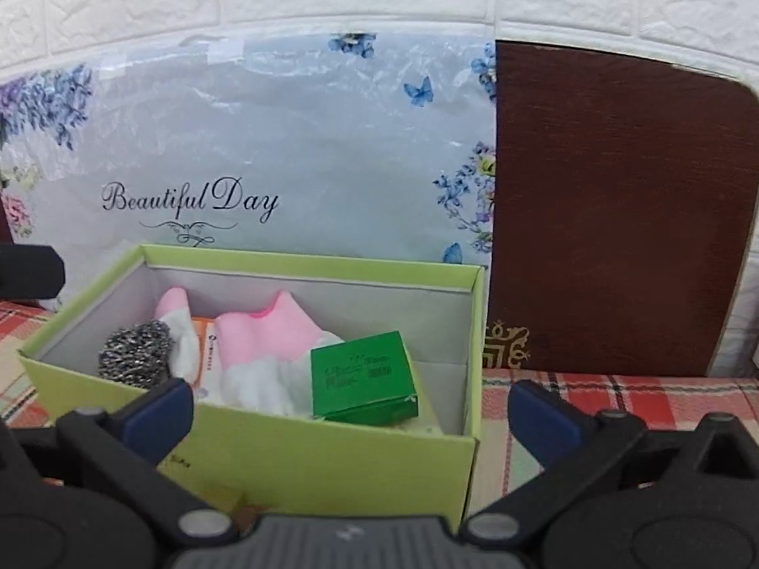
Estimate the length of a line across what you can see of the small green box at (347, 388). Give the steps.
True span ≈ 6.2 cm
Endpoints: (312, 396), (412, 374)
Span in the image = √((412 - 312)² + (396 - 374)²) = 102 px
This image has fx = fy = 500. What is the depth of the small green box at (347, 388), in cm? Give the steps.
Distance = focal length × true span / span in the image = 500 × 6.2 / 102 = 30.4 cm
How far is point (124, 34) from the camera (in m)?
0.360
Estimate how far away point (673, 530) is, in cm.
4.7
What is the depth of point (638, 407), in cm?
30.5
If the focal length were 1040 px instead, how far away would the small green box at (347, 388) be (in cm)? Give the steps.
Distance = focal length × true span / span in the image = 1040 × 6.2 / 102 = 63.2 cm
